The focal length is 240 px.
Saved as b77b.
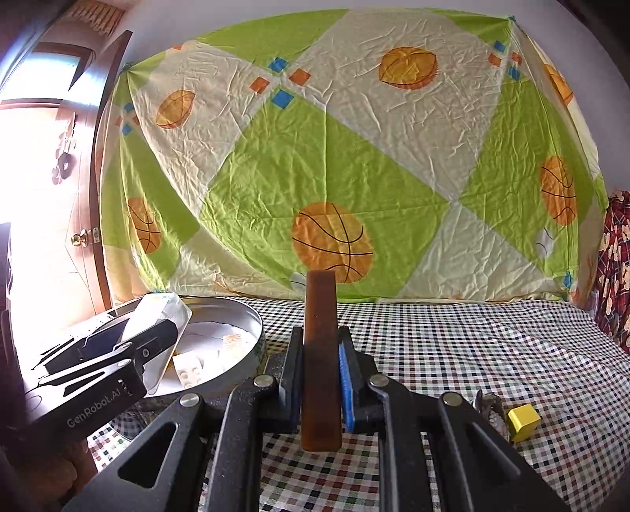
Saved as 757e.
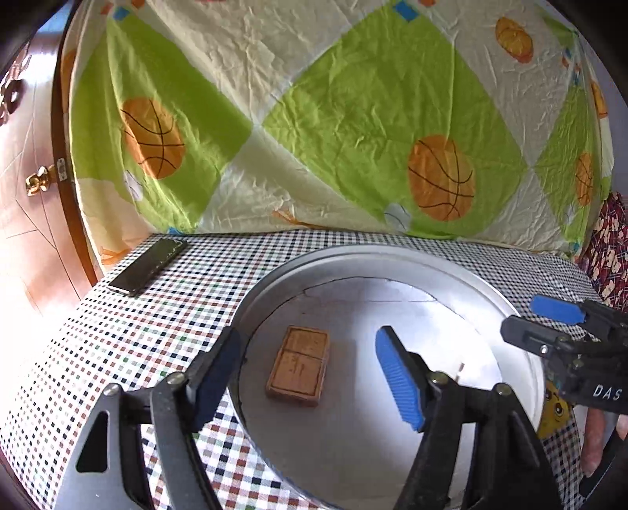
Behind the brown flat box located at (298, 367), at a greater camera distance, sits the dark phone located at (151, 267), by 0.144m.
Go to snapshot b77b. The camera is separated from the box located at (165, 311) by 0.149m.
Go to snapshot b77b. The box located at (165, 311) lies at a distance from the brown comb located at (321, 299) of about 0.116m.
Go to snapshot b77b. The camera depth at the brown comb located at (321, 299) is 0.121m.
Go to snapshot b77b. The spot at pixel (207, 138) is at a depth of 0.447m.
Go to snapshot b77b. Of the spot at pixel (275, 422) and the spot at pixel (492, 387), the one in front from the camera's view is the spot at pixel (275, 422).
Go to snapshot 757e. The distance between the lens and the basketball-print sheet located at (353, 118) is 0.308m.
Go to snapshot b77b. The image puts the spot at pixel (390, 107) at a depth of 0.374m.
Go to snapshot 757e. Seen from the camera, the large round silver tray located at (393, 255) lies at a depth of 0.273m.
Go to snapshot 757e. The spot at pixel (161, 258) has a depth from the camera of 0.347m.
